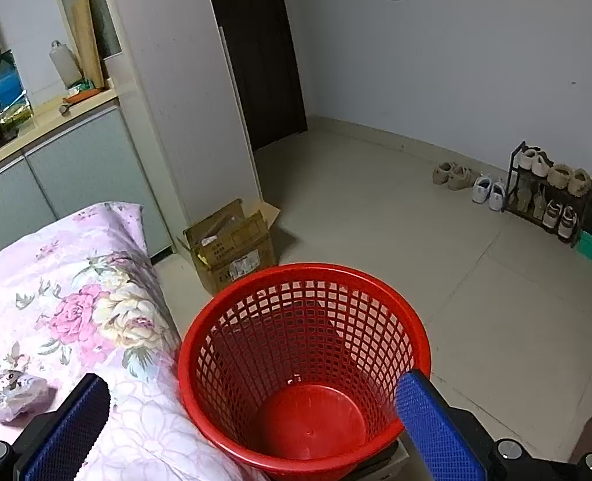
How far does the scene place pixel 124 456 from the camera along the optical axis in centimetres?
19.3

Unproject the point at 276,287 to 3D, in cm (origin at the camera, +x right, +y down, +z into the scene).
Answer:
(-2.0, 4.8, 35.7)

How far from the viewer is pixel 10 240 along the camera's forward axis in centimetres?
97.9

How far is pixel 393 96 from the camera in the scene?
76.10 inches

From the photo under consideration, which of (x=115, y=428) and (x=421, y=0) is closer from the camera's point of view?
(x=115, y=428)

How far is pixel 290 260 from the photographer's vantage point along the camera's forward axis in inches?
54.59

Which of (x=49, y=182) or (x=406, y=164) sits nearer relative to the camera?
(x=49, y=182)

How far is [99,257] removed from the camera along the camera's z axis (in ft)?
1.277

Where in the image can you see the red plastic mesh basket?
(303,350)

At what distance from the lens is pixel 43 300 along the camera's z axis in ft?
1.122

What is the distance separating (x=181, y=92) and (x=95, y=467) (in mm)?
1041

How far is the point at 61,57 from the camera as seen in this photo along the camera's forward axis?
3.955 feet

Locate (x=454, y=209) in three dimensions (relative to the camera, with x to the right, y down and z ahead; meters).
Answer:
(0.731, -0.156, 1.528)

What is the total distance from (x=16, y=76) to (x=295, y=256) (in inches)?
60.79

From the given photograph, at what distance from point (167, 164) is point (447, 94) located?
1450 mm

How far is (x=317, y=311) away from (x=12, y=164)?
115.5cm

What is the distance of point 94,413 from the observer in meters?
0.083

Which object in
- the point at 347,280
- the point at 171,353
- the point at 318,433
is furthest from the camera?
the point at 318,433
